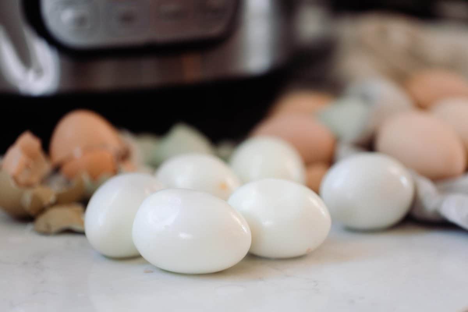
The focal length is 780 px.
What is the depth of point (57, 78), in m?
0.520
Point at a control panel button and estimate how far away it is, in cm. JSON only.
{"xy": [76, 18], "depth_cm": 50.1}
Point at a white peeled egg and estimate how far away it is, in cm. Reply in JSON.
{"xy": [190, 232], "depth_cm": 37.0}
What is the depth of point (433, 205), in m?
0.434
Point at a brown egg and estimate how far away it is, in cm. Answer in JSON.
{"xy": [300, 135], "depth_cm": 50.6}
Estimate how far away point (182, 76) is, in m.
0.545
